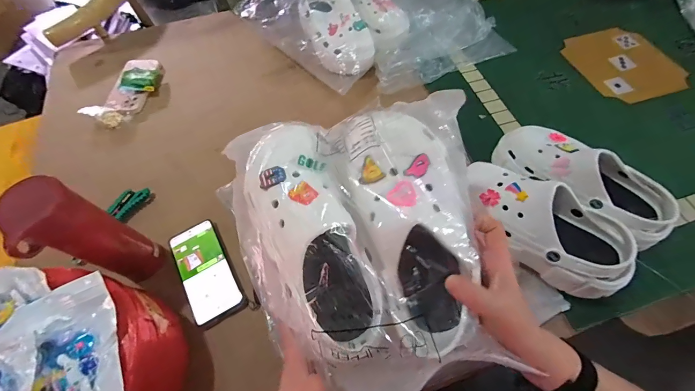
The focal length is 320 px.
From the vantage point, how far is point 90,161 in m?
0.642

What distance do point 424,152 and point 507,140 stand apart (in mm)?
289

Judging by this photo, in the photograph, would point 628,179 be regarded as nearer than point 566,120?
Yes

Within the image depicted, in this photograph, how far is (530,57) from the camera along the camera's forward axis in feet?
3.517

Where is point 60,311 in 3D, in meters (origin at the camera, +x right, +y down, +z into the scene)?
(-0.322, 0.131, 0.367)

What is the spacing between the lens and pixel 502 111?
0.653m

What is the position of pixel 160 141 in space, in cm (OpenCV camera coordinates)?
(-41.2, -11.8, 71.5)

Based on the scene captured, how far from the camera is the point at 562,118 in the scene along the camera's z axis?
76.4 centimetres

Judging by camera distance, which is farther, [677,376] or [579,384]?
[677,376]

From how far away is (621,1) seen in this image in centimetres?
87.6

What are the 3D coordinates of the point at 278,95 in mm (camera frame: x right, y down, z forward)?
(-163, -238, 769)

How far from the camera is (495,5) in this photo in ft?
3.525

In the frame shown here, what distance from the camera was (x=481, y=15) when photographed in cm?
78.2

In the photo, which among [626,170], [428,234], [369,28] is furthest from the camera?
[369,28]

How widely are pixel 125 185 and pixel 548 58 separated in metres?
1.233

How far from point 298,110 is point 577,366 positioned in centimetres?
67.3

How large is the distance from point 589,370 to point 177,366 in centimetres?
49.1

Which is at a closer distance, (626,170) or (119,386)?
(119,386)

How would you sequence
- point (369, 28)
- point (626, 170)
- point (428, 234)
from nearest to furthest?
point (428, 234) → point (626, 170) → point (369, 28)

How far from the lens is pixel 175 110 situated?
0.741 m

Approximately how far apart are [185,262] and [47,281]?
172 millimetres

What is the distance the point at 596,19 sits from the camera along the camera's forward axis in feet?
2.917
